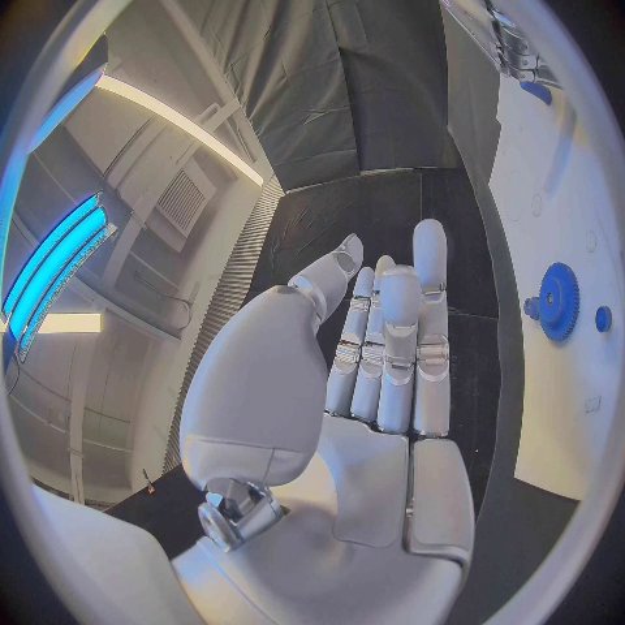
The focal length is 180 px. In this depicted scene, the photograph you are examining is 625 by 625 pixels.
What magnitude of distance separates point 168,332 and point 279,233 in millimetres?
1257

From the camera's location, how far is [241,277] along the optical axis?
127.2 centimetres

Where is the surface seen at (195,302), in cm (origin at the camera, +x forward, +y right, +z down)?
(141.2, -110.3, -8.2)

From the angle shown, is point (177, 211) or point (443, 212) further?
point (177, 211)

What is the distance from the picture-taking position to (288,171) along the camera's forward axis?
1.34 m

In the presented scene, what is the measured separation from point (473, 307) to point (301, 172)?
142.6 centimetres

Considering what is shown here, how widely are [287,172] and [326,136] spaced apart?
46.8 cm

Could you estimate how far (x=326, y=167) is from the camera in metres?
1.21

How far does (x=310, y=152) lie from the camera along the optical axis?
1153 mm

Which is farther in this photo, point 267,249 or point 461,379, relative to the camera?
point 267,249

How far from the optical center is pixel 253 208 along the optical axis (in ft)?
5.60

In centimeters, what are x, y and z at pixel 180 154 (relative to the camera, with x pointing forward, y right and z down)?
(117.2, -133.5, -125.9)

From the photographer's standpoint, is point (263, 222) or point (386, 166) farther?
point (263, 222)

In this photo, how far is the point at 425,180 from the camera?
0.89m

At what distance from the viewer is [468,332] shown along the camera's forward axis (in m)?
0.56

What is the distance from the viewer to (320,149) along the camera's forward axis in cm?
110.3

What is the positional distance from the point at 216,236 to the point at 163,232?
1.897 ft

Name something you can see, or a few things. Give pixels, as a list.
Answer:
- gear [559, 301]
